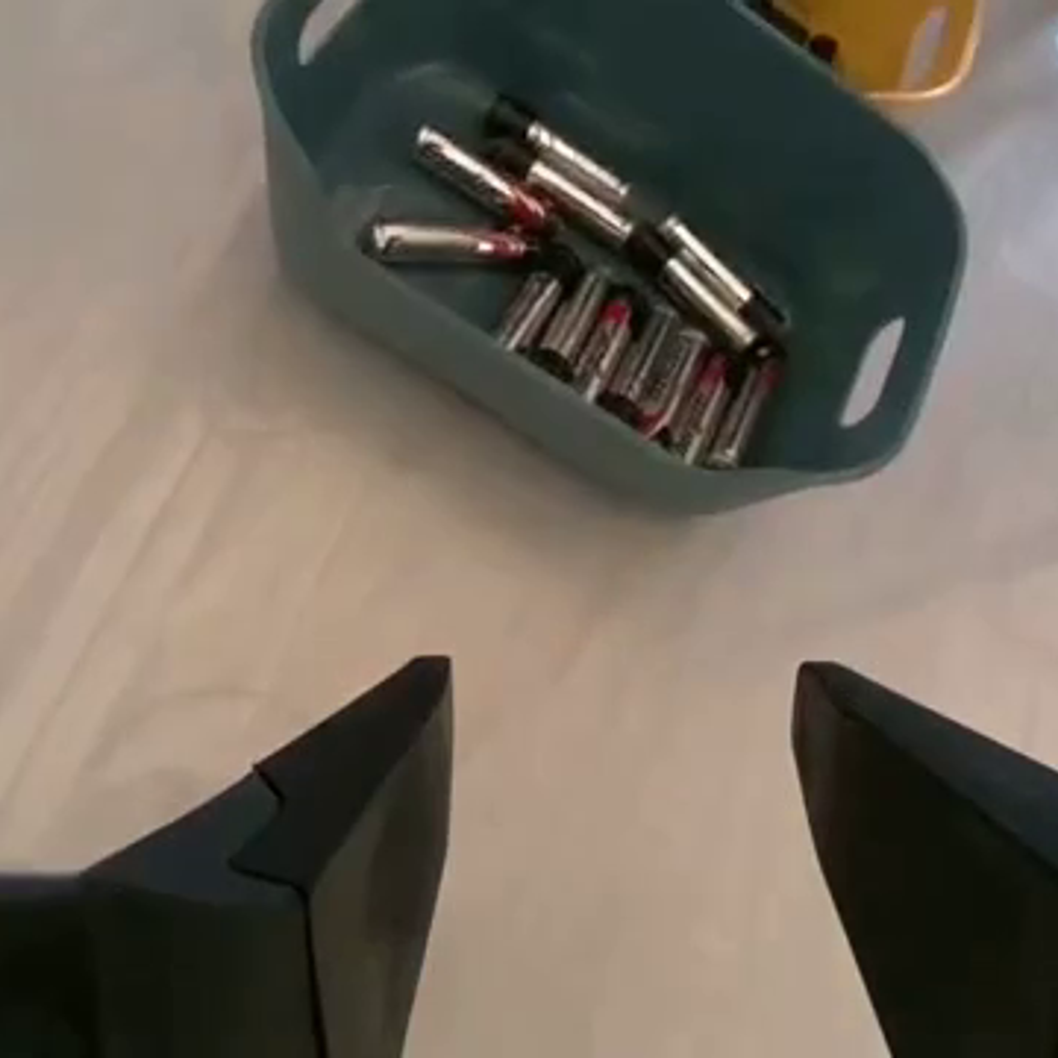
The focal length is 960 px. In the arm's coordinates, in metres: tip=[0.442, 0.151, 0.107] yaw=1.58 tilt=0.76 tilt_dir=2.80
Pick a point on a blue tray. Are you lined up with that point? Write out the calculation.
Blue tray: pixel (448, 327)
Spot straight below the gripper: (407, 793)
Gap right in the image ~ -0.003 m
Gap up in the image ~ 0.089 m
Image right, in the arm's axes = (cos(yaw), sin(yaw)) = (cos(1.58), sin(1.58)) = (-0.009, 1.000)
Image up, in the arm's axes = (-sin(yaw), cos(yaw)) = (-1.000, -0.009)
Move = gap right * image right + gap up * image up = -0.003 * (-0.009, 1.000) + 0.089 * (-1.000, -0.009) = (-0.089, -0.004) m
Goal = tip + move = (0.442, 0.151) + (-0.089, -0.004) = (0.353, 0.147) m
Length of the move = sqrt((-0.089)**2 + (-0.004)**2) = 0.089 m
Lined up (within 0.02 m)? 0.089 >= 0.02, so no
